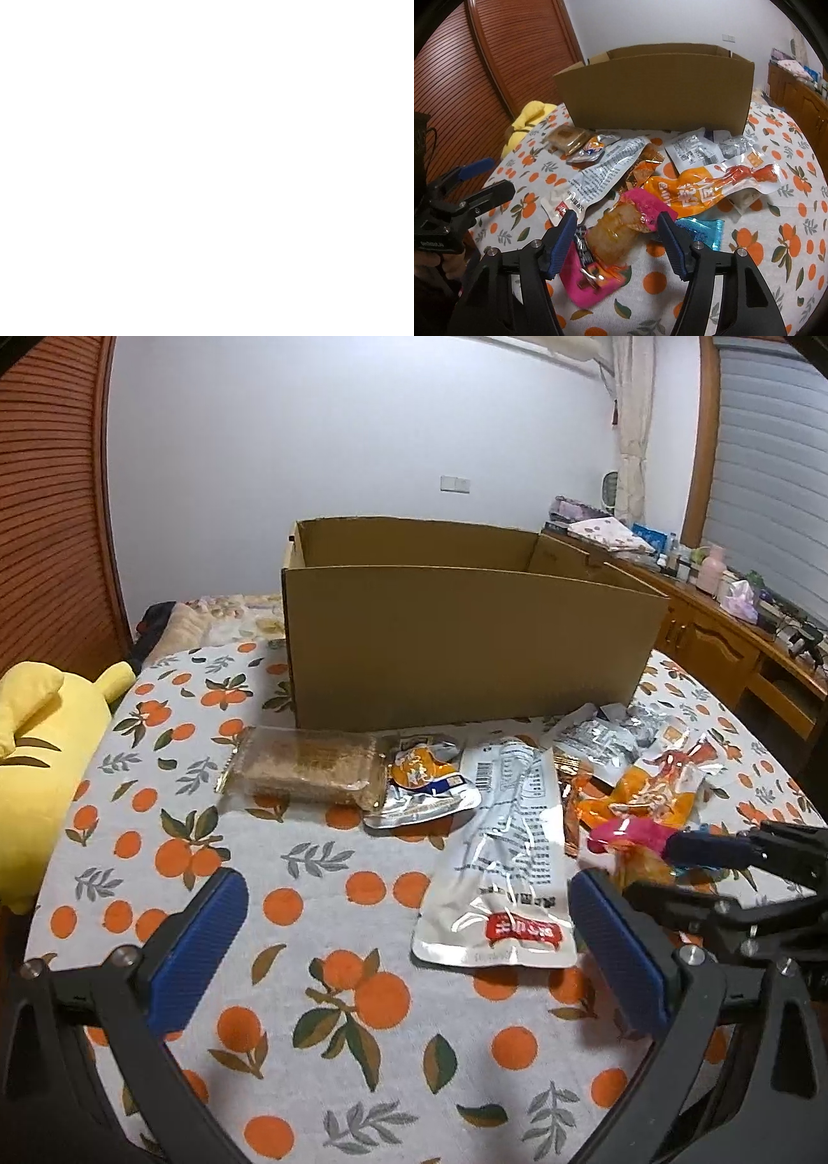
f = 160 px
Looking at this photo, what's the depth of the spot at column 525, row 114? Reply in plain English. Maybe 58.2 cm.
Looking at this photo, what's the depth of the spot at column 725, row 226? Reply in plain English. Maybe 12.2 cm.
Looking at this photo, what's the depth of the spot at column 598, row 44? Reply in plain English. Maybe 161.5 cm.
Looking at this photo, what's the depth of the spot at column 667, row 268? Reply in plain English. Maybe 11.5 cm.
Looking at this photo, what's the depth of the spot at column 634, row 41? Reply in plain English. Maybe 146.7 cm.
Looking at this photo, what's the depth of the spot at column 738, row 94? Reply in plain English. Maybe 14.2 cm.
What's the camera's distance to the spot at column 606, row 65? Reply in plain English. That's 18.0 cm.
